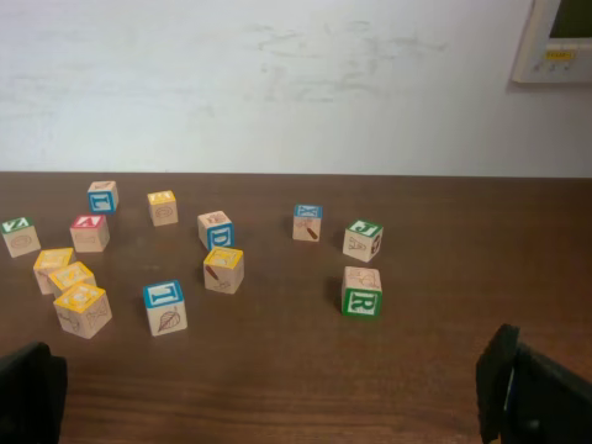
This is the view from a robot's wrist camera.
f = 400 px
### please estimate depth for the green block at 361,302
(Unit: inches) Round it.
about 13 inches

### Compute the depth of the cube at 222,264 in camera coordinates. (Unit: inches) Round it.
about 14 inches

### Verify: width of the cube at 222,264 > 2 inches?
no

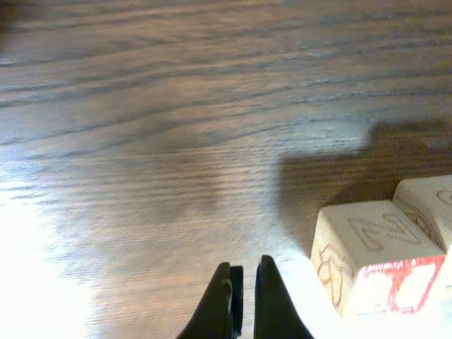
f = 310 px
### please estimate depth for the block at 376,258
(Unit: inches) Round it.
about 4 inches

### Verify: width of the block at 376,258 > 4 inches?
no

